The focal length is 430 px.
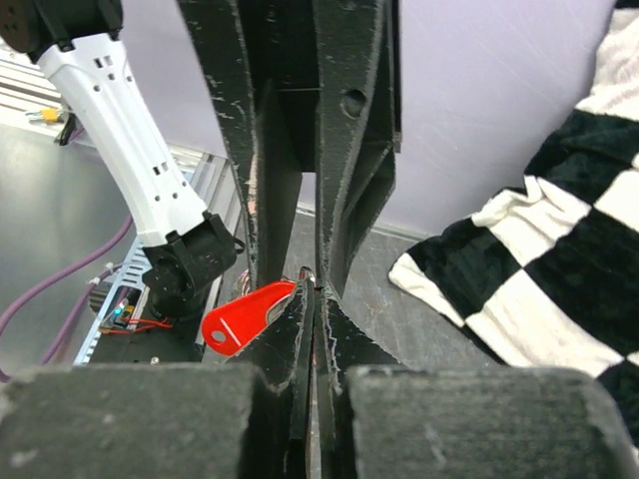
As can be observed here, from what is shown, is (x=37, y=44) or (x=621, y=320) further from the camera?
(x=621, y=320)

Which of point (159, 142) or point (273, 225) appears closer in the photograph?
point (273, 225)

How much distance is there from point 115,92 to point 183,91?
1.027ft

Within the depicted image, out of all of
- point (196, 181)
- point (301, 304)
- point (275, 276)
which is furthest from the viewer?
point (196, 181)

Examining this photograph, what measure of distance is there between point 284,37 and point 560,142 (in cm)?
58.4

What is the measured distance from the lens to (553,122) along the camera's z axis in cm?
67.1

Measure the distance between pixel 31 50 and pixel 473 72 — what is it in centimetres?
54.7

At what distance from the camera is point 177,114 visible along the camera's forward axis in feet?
2.330

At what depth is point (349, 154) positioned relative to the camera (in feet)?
0.483

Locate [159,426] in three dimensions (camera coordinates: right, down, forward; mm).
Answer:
(-12, 14, 31)

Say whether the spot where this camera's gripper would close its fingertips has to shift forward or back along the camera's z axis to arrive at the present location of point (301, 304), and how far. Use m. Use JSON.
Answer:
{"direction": "back", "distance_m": 0.031}

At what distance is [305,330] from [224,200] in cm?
62.0

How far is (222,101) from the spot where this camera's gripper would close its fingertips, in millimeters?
76

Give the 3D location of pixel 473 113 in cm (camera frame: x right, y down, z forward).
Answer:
(24.1, -19.8, 67.4)

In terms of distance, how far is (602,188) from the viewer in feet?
1.761

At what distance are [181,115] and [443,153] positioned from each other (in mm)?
443

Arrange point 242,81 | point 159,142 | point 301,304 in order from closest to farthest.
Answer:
point 301,304 < point 242,81 < point 159,142

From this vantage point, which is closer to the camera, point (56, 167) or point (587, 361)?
point (587, 361)

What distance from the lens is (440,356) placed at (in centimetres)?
61.4

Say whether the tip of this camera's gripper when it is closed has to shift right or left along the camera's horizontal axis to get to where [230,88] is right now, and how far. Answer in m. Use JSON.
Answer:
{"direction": "left", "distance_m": 0.030}

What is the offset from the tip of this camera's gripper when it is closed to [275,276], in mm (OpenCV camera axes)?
(-17, -2, 29)

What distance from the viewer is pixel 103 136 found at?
1.285 feet

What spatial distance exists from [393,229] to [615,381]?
1.299ft

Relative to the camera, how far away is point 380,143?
0.594 feet

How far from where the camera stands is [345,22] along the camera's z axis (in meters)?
0.131

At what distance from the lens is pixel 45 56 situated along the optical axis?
1.185 ft

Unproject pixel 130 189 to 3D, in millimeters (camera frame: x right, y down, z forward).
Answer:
(-181, -48, 411)
